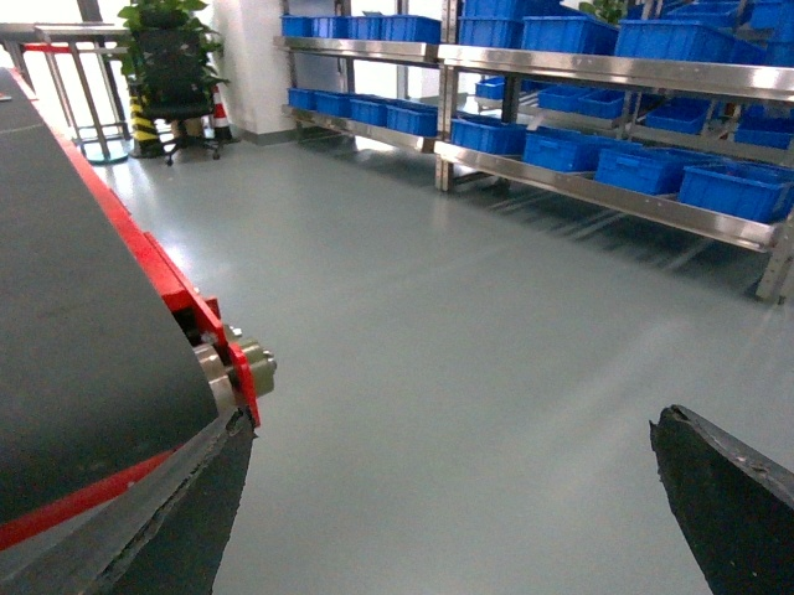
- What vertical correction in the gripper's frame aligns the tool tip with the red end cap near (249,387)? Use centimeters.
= down by 24.3
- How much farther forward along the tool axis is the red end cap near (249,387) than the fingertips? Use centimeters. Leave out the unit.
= 30.3
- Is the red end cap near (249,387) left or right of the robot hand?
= left
